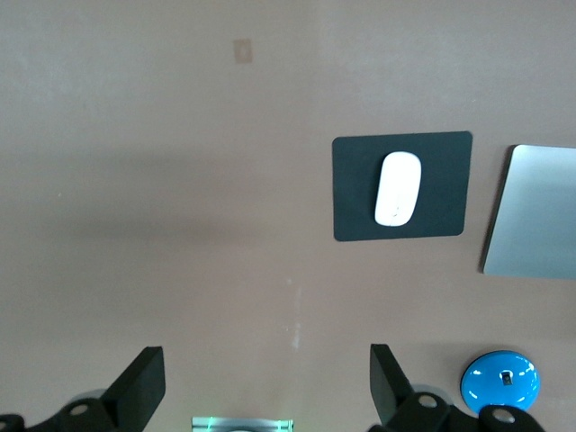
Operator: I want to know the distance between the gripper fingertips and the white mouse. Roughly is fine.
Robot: The straight-line distance between the gripper tips and the white mouse is 0.40 meters.
